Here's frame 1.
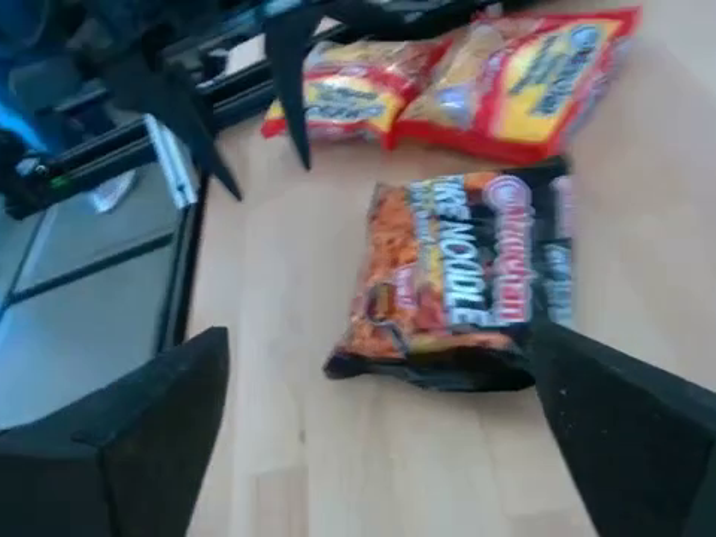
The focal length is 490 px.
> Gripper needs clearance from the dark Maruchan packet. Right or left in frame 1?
left
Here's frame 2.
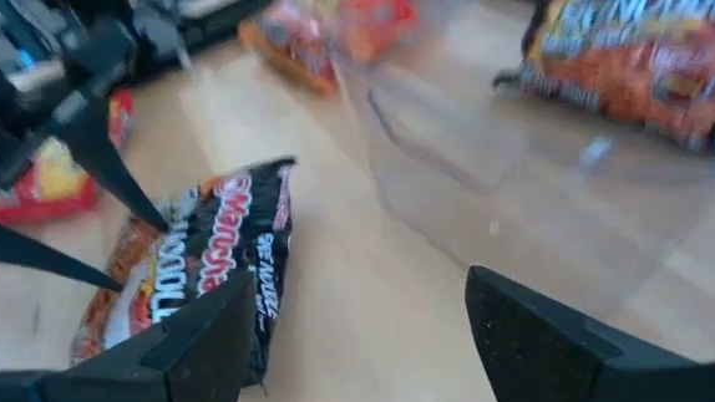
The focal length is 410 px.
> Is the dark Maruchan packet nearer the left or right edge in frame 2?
left
